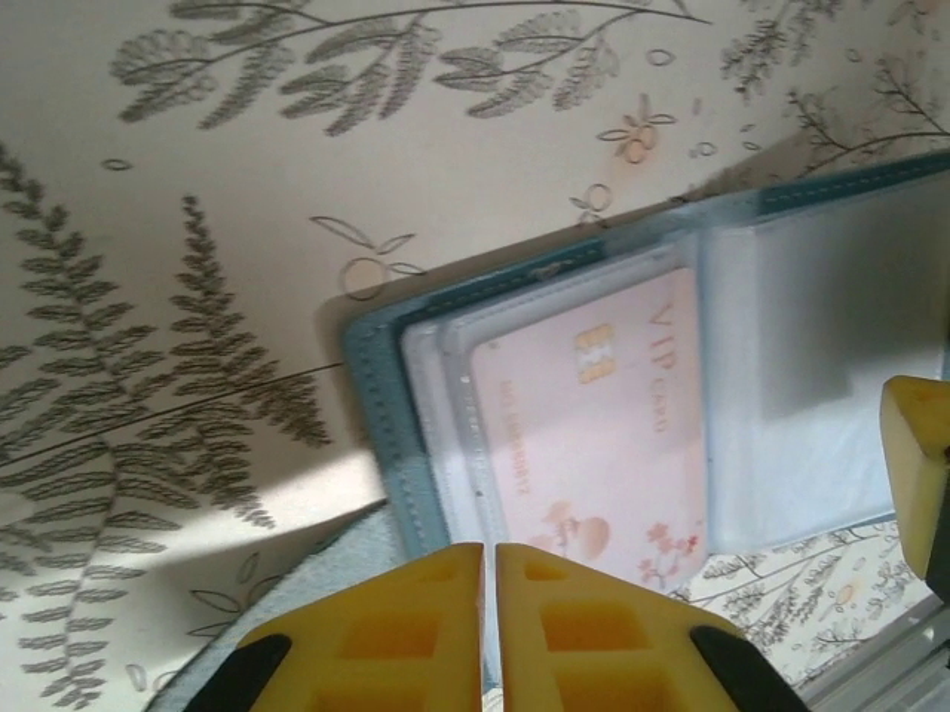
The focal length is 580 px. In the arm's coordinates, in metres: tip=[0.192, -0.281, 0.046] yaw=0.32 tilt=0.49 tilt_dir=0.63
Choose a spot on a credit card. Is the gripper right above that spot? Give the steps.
Credit card: pixel (595, 430)
Going straight down, the gripper lands at: (434, 498)
Gap right in the picture ≈ 0.037 m
Gap up in the picture ≈ 0.008 m
Picture right, in the arm's axes = (cos(yaw), sin(yaw)) = (cos(0.32), sin(0.32)) = (0.949, 0.315)
Picture up, in the arm's axes = (-sin(yaw), cos(yaw)) = (-0.315, 0.949)
Move = gap right * picture right + gap up * picture up = 0.037 * (0.949, 0.315) + 0.008 * (-0.315, 0.949) = (0.033, 0.019) m
Goal = tip + move = (0.192, -0.281) + (0.033, 0.019) = (0.225, -0.262) m
Length of the move = sqrt(0.033^2 + 0.019^2) = 0.038 m
Lined up (within 0.02 m)? 0.038 >= 0.02, so no
